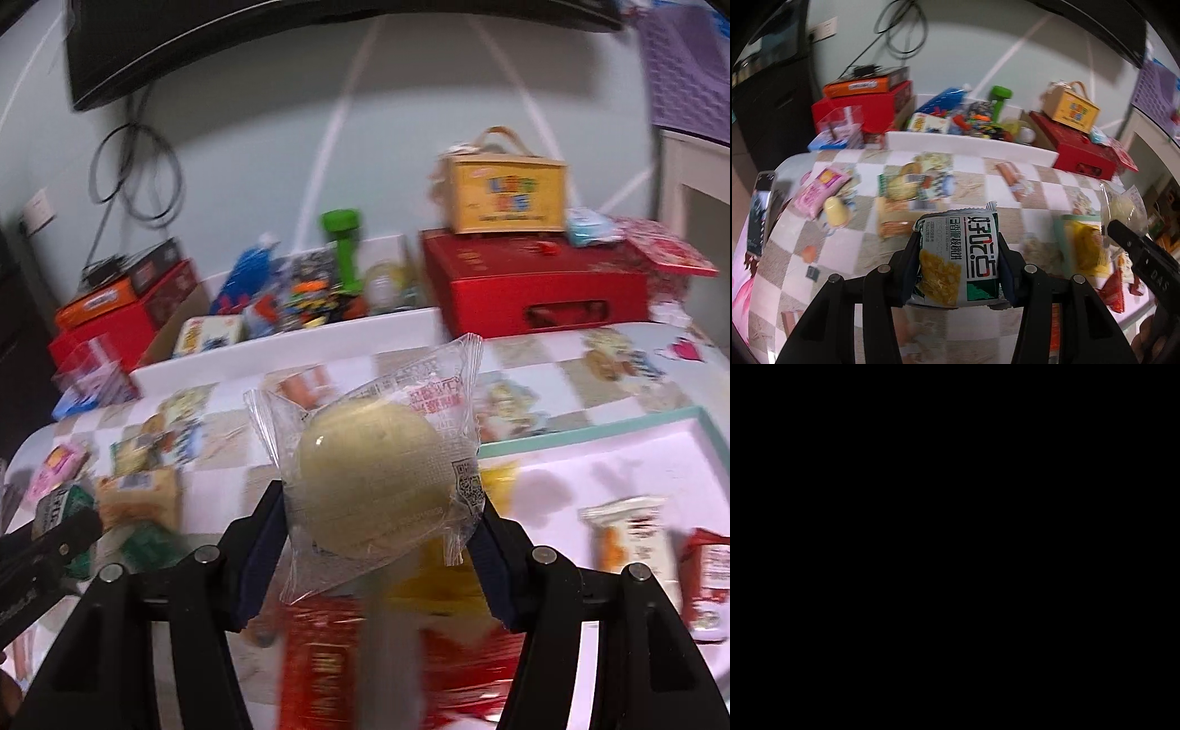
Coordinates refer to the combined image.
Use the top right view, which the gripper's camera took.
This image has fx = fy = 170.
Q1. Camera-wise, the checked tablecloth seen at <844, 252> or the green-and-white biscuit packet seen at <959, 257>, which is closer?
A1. the green-and-white biscuit packet

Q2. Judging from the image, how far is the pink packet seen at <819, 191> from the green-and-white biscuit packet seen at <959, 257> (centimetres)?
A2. ~25.0 centimetres

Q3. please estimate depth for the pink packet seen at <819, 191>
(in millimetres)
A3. ~210 millimetres

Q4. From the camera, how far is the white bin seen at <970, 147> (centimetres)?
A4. ~35.4 centimetres

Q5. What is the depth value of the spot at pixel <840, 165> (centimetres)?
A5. ~27.9 centimetres

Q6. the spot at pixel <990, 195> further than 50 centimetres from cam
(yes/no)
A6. no

